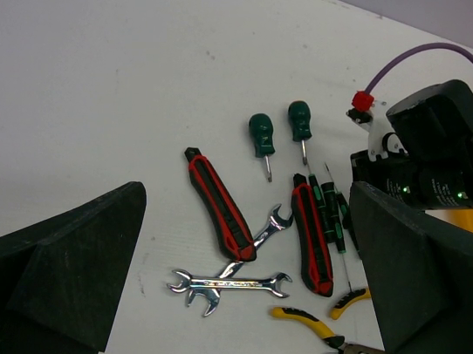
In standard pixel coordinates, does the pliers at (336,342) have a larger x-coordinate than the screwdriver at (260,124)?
yes

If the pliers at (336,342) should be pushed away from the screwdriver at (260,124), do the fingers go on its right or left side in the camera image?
left

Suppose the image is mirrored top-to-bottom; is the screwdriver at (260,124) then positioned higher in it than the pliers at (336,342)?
no

